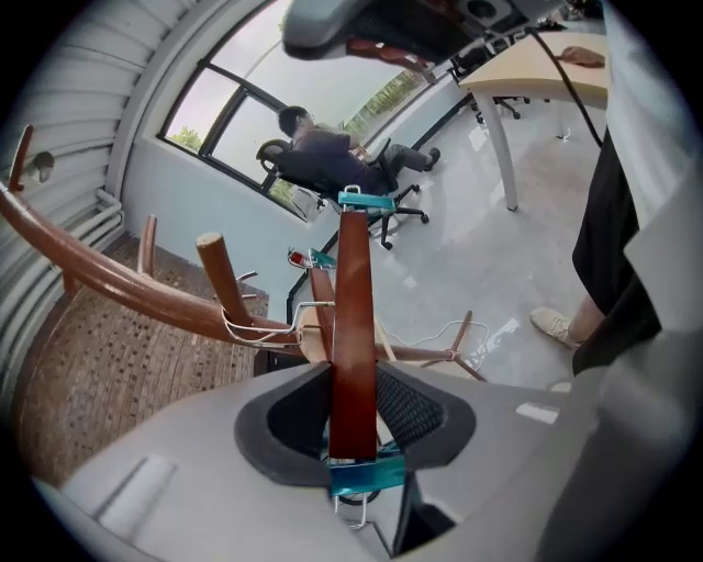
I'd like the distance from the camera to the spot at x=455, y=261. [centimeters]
89.9 centimeters.

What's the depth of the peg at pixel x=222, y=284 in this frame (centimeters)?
10.2 centimeters.

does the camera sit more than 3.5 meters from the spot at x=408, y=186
Nope.

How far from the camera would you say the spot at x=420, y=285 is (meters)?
1.025 meters.

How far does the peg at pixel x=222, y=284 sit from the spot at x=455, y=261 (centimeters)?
108.1 centimeters.

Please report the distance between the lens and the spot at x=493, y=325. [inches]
24.8 inches.

